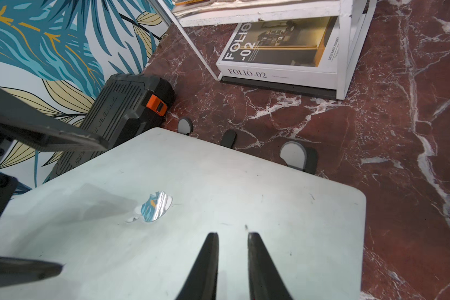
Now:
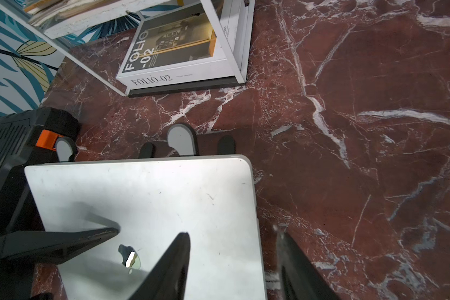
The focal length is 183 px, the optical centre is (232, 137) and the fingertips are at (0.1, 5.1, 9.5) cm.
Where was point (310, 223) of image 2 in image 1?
[386, 263]
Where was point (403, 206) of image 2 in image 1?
out of view
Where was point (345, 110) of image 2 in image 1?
out of view
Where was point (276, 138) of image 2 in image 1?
[366, 167]
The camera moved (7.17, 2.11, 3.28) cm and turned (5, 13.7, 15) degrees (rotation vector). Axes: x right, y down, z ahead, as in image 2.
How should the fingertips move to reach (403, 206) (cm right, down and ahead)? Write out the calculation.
Same point in image 1: out of view, so can't triangulate
Depth ≈ 20.5 cm
Right of the camera ≈ 19.3 cm
Down from the camera ≈ 7.3 cm
Offset = (right, down, depth) - fingertips = (19.3, 7.3, 20.5) - (0.1, 5.1, 9.5) = (19.2, 2.2, 11.0) cm
Between the fingers? no
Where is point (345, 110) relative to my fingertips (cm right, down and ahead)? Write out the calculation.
Same point in image 1: out of view, so can't triangulate
Depth ≈ 26.4 cm
Right of the camera ≈ 16.4 cm
Down from the camera ≈ -3.6 cm
Offset = (right, down, depth) - fingertips = (16.4, -3.6, 26.4) - (0.1, 5.1, 9.5) = (16.3, -8.7, 16.9) cm
Between the fingers? no
